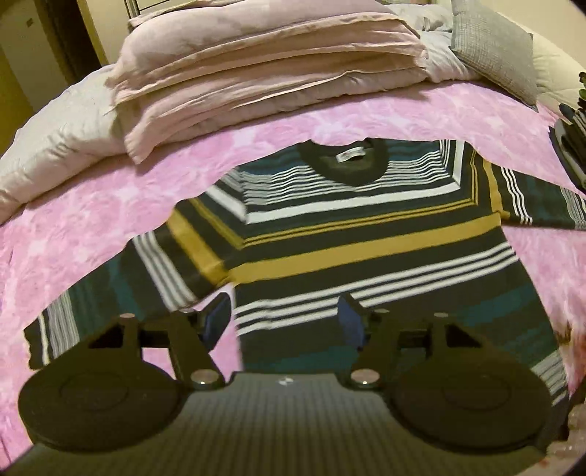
Find the pink bedspread. Give the pixel, then the depth in m.
(92,205), 0.49 m
Depth to the striped sweater at (366,234), please. [m]
0.39
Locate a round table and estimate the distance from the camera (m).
not in the image
Is the surface at (175,197) less than 0.3 m out from the lens?
nope
Quick one: the surface at (448,236) or the surface at (222,132), which is farther out from the camera?
surface at (222,132)
